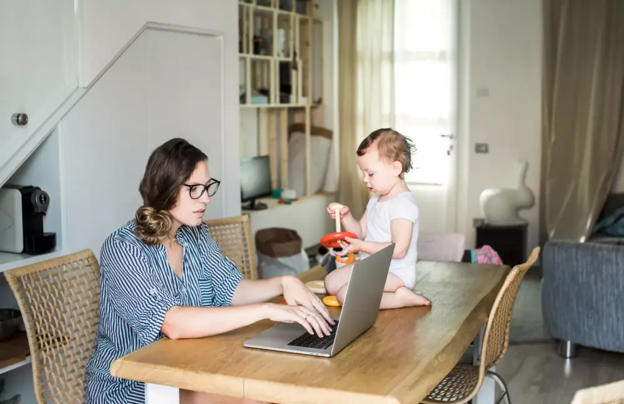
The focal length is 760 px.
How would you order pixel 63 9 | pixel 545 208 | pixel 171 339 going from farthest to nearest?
pixel 545 208, pixel 63 9, pixel 171 339

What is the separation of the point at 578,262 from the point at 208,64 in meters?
2.12

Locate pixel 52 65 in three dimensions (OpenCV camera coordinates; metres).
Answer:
(-0.99, -0.52, 2.92)

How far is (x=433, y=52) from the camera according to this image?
6758mm

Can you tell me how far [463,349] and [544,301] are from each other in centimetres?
234

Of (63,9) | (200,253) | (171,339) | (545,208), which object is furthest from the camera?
(545,208)

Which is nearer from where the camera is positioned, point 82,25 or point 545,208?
point 82,25

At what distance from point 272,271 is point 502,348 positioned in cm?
296

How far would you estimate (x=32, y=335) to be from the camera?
2.07m

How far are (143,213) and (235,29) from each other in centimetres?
209

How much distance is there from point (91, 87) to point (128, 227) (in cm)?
119

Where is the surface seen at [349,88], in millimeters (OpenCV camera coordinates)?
(339, -1032, 6969)

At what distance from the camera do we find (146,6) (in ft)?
11.1

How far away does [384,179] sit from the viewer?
2.48 m

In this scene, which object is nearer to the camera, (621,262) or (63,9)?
(63,9)

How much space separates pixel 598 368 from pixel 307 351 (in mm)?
2641

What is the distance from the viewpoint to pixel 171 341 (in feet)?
6.39

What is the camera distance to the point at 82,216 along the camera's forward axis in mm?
3115

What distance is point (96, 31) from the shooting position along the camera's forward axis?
10.1 feet

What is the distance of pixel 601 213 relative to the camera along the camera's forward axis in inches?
244

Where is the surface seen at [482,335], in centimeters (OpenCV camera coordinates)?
(58, 46, 260)

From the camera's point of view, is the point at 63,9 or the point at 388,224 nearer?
the point at 388,224

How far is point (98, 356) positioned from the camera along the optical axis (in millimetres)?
2170
